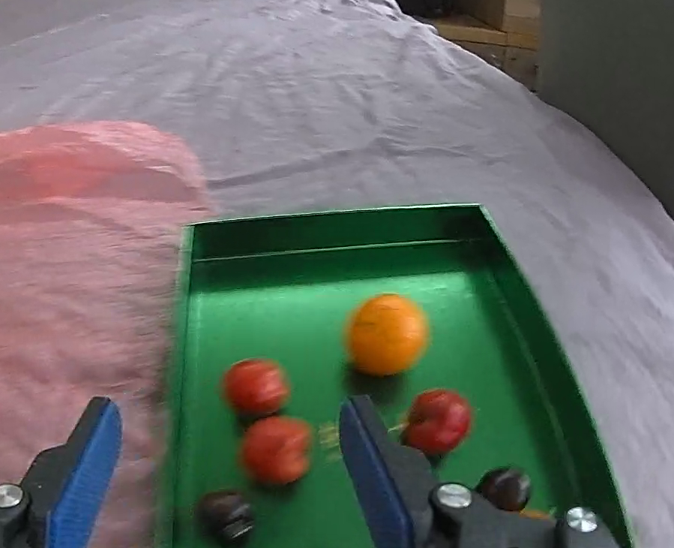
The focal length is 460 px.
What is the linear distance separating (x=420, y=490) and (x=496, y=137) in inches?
18.37

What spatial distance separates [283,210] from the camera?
1.193ft

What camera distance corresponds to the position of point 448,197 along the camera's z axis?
389 millimetres

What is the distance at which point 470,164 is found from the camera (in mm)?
431

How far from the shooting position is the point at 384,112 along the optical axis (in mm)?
507

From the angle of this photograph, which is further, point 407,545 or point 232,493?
point 232,493

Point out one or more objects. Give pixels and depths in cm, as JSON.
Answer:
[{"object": "biggest orange", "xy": [384, 333], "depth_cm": 24.2}, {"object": "green tray", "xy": [534, 307], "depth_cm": 26.8}]

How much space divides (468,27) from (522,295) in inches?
53.43

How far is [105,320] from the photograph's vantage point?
26.2cm

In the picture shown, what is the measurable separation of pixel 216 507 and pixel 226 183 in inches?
11.09

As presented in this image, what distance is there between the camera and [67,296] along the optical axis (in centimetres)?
27.1

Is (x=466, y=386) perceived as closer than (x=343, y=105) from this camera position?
Yes

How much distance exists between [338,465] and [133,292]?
6.87 inches

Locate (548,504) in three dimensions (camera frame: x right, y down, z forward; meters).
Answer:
(0.118, 0.116, 0.204)

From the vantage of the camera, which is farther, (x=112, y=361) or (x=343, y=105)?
(x=343, y=105)

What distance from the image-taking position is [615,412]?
23.8cm

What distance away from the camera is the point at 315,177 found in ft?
1.316

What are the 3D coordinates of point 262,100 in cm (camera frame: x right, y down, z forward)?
(-8.3, -21.1, 53.0)
